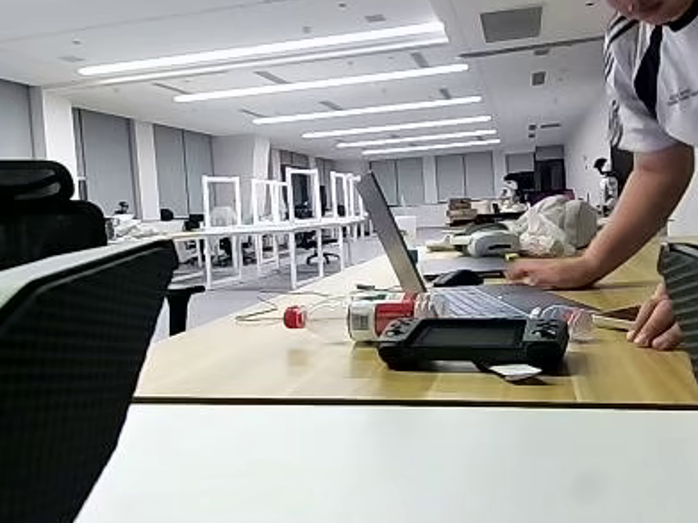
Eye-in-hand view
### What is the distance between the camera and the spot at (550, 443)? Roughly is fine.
Measured from the camera, the spot at (550, 443) is 37 cm away.

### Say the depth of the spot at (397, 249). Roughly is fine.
The photo places the spot at (397, 249) at a depth of 83 cm.

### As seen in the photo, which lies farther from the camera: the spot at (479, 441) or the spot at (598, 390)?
From the camera's viewpoint, the farther of the spot at (479, 441) and the spot at (598, 390) is the spot at (598, 390).

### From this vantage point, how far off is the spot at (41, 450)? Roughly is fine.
The z-distance from the camera to the spot at (41, 450) is 7 cm.

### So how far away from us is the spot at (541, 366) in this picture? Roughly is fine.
The z-distance from the camera to the spot at (541, 366) is 53 cm.

